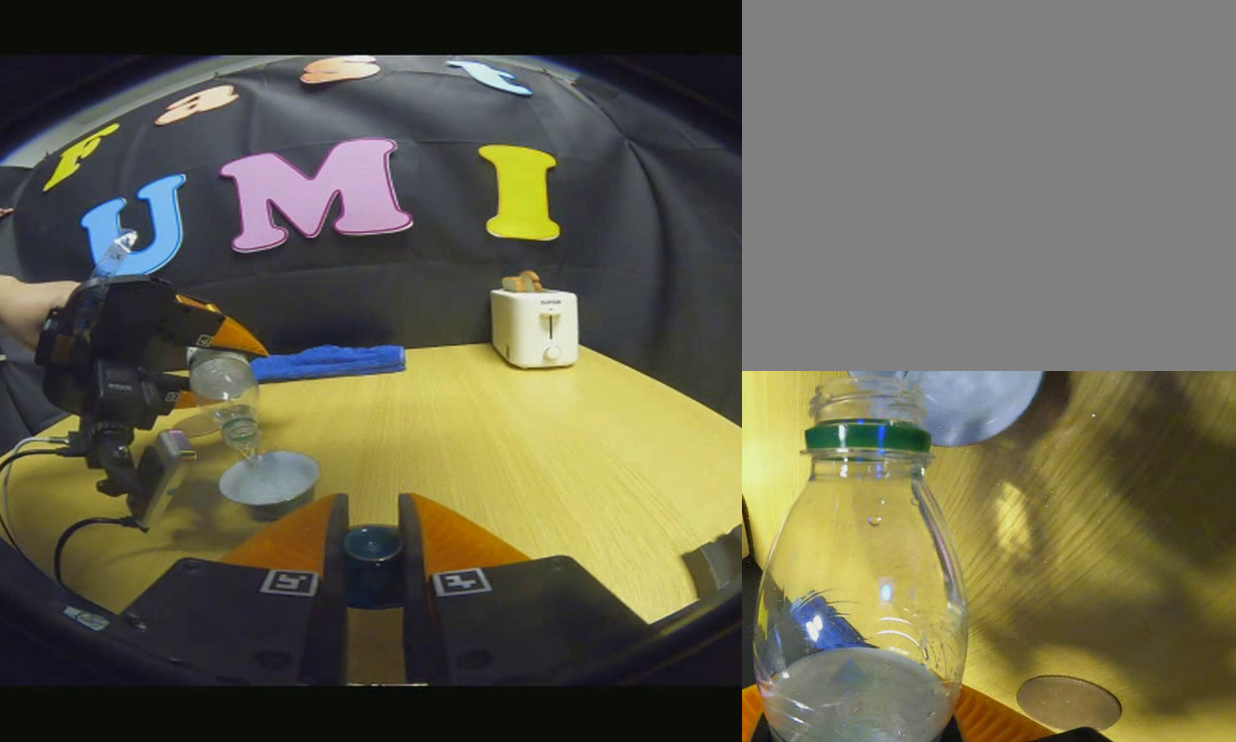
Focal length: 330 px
Of the point at column 766, row 444 and the point at column 908, row 472, nearest the camera position is the point at column 908, row 472.
The estimated depth of the point at column 793, row 470 from the camera is 10.2 in.
Looking through the camera, the point at column 926, row 551 is about 3.0 in away.
Between the point at column 812, row 578 and the point at column 1089, row 424, the nearer to the camera turns out to be the point at column 812, row 578.
Relative to the camera, the point at column 903, row 733 sits at a depth of 3.0 in.
